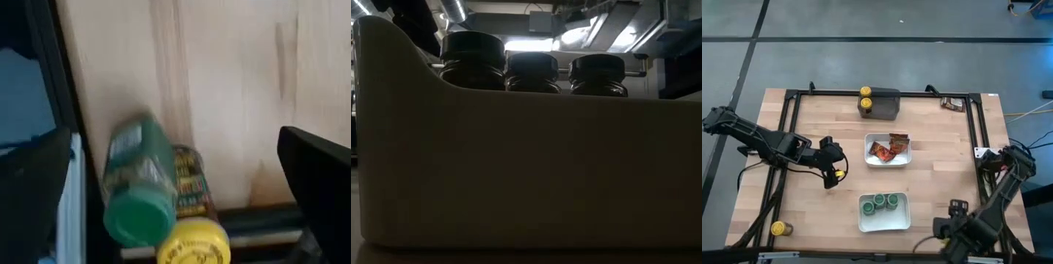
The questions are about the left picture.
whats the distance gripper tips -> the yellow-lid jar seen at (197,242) 12.8 centimeters
